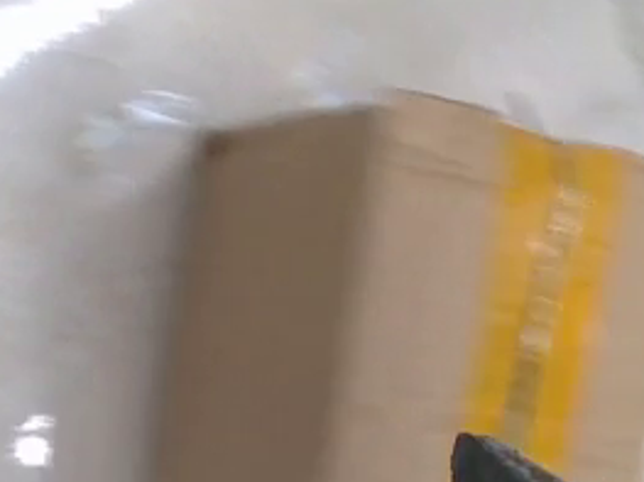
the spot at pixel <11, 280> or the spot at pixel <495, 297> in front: The spot at pixel <495, 297>.
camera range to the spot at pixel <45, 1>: 33.7 centimeters.
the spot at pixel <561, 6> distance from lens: 45.6 centimeters.
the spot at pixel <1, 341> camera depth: 33.3 centimeters.
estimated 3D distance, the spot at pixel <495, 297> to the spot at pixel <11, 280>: 17.4 centimeters.
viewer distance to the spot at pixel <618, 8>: 47.4 centimeters.
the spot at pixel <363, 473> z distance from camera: 24.3 centimeters.
